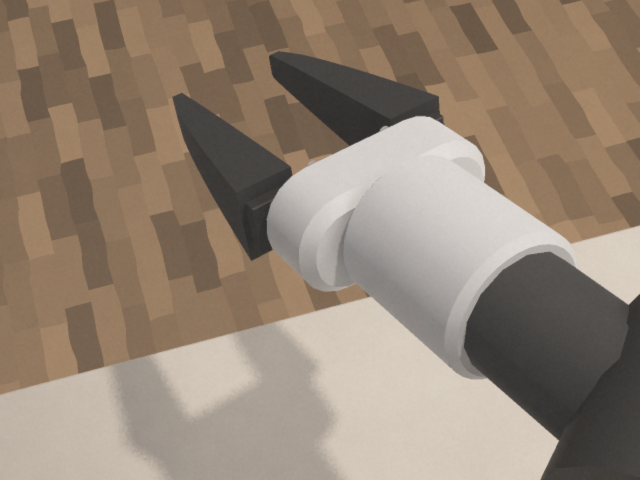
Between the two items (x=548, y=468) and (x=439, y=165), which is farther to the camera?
(x=439, y=165)

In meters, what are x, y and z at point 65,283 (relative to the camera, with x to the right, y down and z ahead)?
(-0.347, 0.059, 1.456)

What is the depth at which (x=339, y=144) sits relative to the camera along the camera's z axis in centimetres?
160.2

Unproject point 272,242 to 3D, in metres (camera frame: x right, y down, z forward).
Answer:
(-0.018, 0.001, 0.403)

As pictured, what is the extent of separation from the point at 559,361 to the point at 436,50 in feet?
4.765

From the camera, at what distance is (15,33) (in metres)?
1.753

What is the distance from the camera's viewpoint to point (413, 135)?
15.98 inches

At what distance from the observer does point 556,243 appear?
1.147 feet

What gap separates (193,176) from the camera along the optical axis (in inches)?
61.70

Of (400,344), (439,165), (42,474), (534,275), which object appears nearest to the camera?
(534,275)

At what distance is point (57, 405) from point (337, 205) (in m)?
0.273

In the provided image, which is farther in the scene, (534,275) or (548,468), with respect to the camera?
(534,275)

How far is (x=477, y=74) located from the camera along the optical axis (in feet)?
5.538

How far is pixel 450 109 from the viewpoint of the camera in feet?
5.391

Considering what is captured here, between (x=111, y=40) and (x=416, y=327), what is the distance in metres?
1.473

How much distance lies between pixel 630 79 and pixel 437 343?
143.0 cm

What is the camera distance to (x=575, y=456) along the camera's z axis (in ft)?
0.938

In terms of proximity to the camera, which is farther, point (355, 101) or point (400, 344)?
point (400, 344)

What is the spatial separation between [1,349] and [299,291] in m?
0.398

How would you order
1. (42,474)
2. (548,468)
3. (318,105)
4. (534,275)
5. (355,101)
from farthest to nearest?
(42,474)
(318,105)
(355,101)
(534,275)
(548,468)

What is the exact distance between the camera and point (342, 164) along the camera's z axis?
397 mm

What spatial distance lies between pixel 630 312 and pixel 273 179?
148mm

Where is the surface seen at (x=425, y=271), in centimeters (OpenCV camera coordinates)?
(3.5, 1.0, 35.0)
